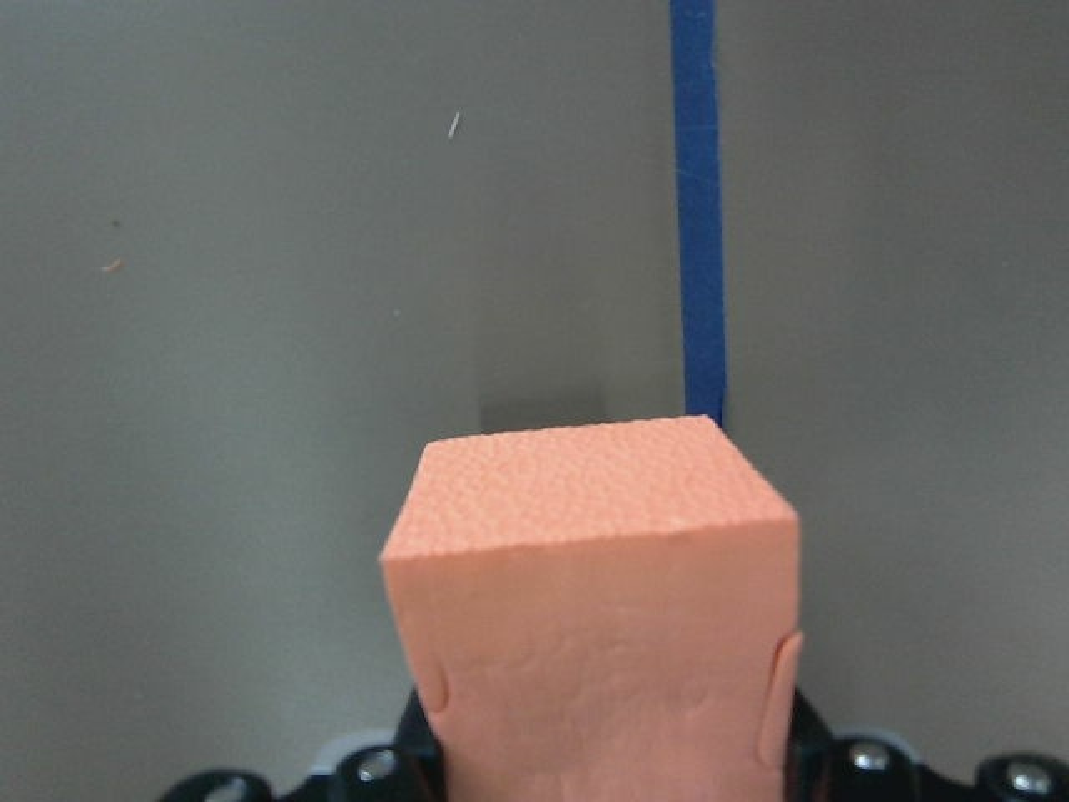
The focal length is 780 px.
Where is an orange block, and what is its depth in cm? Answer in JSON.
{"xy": [592, 580], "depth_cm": 11.5}
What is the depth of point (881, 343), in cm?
18.3
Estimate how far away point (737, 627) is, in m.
0.12
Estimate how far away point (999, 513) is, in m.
0.19
